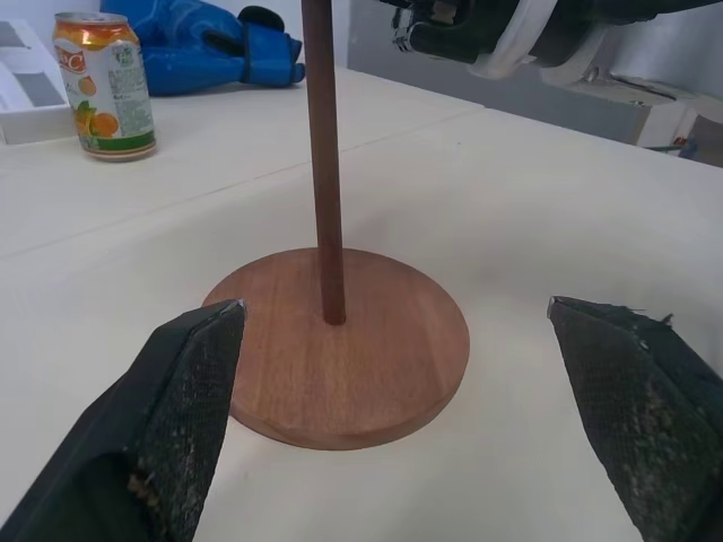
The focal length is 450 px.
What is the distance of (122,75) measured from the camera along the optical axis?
1.234ft

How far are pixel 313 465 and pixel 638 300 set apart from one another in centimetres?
23.3

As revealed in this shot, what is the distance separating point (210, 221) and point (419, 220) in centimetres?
15.7

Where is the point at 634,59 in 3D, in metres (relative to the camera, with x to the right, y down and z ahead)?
(0.109, -0.086, 0.181)

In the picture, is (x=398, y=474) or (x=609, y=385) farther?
(x=398, y=474)

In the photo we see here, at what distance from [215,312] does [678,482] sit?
7.9 cm

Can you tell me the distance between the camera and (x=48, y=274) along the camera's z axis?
259 mm

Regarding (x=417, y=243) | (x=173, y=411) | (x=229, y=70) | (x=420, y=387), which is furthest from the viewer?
(x=229, y=70)

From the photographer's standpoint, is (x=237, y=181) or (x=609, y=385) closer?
(x=609, y=385)

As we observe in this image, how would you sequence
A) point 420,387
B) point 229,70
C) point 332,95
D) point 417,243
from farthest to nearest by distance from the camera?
point 229,70 > point 417,243 > point 420,387 > point 332,95

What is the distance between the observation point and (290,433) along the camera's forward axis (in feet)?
0.581

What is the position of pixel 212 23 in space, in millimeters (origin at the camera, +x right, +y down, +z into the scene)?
(-205, -340, 613)

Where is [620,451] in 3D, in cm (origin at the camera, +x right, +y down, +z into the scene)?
(4.3, 3.0, 7.5)

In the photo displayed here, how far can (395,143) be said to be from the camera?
20.19 inches

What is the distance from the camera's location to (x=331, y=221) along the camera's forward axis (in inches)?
7.75

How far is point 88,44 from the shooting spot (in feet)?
1.165

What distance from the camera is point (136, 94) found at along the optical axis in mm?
392

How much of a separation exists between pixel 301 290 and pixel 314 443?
3.56 inches

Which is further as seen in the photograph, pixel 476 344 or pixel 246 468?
pixel 476 344

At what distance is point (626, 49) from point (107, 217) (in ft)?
1.066

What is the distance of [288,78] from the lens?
26.07 inches

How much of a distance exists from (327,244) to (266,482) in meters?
0.100

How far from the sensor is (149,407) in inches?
2.36
